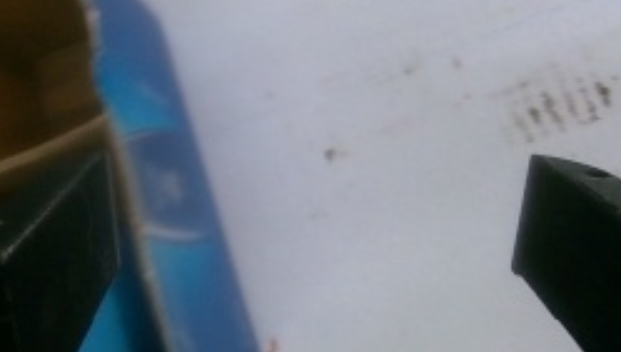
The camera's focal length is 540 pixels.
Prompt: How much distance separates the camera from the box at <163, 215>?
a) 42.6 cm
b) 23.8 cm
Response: b

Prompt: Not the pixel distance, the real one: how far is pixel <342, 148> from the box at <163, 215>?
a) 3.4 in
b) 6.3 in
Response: b

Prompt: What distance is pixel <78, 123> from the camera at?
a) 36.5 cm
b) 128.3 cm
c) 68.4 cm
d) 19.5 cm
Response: a

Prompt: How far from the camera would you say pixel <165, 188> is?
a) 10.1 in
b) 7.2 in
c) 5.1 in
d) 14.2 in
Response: a

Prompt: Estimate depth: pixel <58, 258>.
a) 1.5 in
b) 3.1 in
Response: b

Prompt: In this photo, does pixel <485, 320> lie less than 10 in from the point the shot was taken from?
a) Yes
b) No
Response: b

